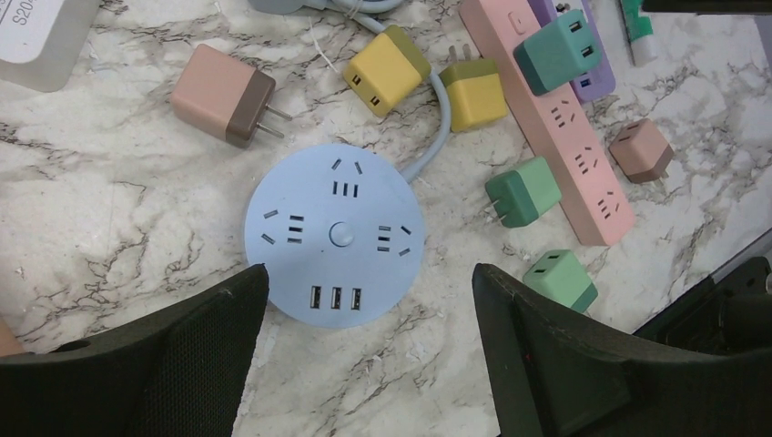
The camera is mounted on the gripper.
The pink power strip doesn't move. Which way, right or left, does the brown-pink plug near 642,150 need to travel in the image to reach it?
Left
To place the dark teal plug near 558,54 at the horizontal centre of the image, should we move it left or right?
Left
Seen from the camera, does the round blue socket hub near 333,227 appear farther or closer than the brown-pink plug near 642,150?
Closer
